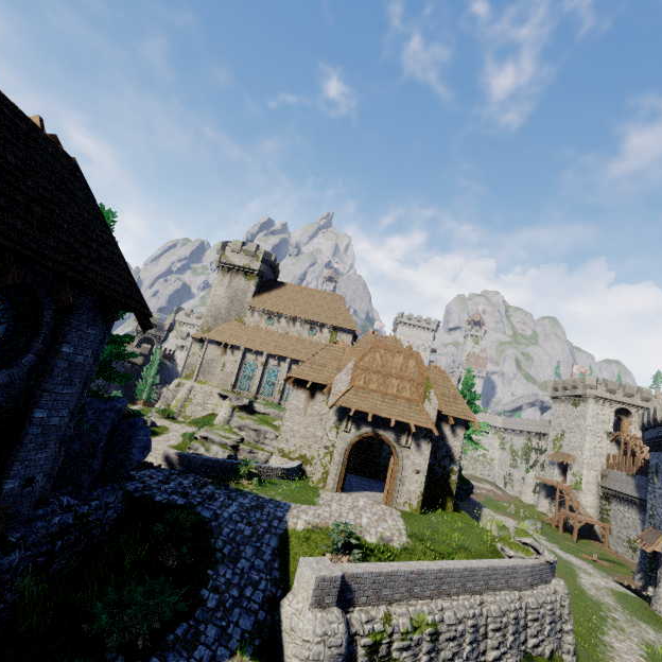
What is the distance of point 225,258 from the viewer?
4823cm

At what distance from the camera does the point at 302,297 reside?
4903 cm

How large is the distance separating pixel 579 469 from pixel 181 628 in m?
61.7

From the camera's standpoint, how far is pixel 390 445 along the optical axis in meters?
19.9

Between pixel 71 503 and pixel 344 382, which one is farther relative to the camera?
pixel 344 382

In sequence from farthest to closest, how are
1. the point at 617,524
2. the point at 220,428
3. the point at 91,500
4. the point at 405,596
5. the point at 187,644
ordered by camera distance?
the point at 617,524 → the point at 220,428 → the point at 405,596 → the point at 91,500 → the point at 187,644

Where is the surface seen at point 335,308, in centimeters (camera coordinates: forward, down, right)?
(4817, -320, 63)

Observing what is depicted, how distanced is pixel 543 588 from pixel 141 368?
62545 millimetres

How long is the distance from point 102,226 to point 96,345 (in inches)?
126

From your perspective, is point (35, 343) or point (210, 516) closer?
point (35, 343)

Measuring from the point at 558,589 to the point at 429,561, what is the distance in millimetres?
9313

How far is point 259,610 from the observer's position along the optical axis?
9.93 m

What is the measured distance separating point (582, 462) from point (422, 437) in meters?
47.7

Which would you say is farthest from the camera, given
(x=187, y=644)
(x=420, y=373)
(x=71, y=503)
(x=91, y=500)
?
(x=420, y=373)

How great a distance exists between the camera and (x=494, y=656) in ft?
42.6

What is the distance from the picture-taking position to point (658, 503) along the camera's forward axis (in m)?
32.8

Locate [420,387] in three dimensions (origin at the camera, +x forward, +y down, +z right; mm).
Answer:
(20616, 3455, 5411)

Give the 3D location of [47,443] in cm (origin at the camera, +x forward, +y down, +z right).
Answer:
(776, 261, -655)

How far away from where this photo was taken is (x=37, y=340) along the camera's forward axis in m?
7.27

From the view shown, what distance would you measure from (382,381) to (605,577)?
34.5 m

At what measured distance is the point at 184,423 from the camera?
35149mm

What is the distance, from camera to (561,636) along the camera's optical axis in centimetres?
1604

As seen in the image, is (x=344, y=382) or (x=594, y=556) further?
(x=594, y=556)
